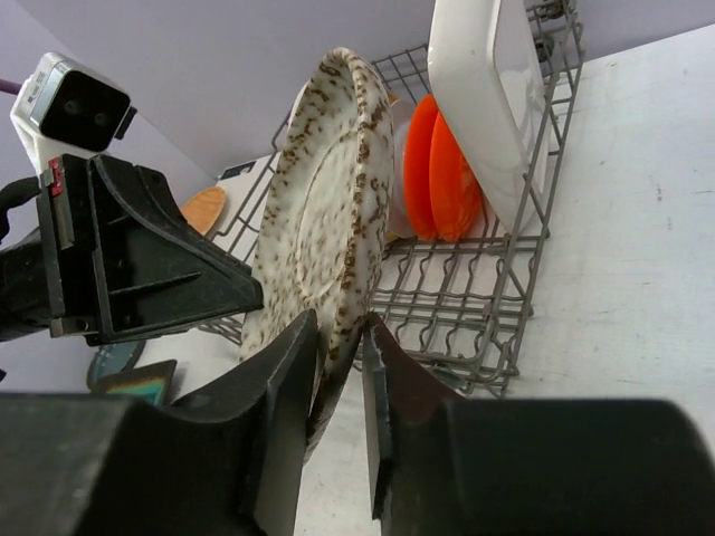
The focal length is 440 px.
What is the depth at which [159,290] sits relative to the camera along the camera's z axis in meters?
0.228

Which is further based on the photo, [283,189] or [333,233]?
[283,189]

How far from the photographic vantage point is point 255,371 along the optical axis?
0.092 meters

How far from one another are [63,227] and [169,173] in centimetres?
79.2

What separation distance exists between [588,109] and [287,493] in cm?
52.8

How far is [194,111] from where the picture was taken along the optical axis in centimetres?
85.4

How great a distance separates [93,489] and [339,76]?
153 mm

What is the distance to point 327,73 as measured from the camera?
162 mm

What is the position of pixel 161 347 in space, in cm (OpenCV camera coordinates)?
(-32.2, 12.0, 71.3)

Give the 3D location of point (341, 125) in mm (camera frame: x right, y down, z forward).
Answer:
(-7, -59, 173)

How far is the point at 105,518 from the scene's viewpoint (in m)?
0.035

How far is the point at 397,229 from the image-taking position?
1.551 ft

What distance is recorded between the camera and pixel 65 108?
0.781ft

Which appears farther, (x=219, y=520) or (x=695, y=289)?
(x=695, y=289)

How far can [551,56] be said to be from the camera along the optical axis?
542 mm

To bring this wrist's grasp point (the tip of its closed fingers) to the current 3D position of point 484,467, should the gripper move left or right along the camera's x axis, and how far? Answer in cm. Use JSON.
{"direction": "right", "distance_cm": 1.7}

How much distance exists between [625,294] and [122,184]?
1.222 feet

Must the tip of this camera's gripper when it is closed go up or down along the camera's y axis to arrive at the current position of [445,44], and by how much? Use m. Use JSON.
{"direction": "up", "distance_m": 0.153}

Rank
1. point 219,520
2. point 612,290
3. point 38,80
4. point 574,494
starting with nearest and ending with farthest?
point 574,494, point 219,520, point 38,80, point 612,290

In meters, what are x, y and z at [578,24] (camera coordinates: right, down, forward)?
(0.254, -0.289, 0.498)

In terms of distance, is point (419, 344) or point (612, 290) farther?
point (419, 344)

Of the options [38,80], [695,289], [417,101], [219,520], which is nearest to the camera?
[219,520]

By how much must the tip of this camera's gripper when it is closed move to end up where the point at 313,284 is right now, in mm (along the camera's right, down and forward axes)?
(-11, -13, 26)

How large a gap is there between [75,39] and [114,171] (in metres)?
0.759

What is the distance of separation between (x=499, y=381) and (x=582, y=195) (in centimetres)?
20.5

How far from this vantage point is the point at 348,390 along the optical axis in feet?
1.500

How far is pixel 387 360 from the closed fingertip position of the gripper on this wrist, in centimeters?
5.2
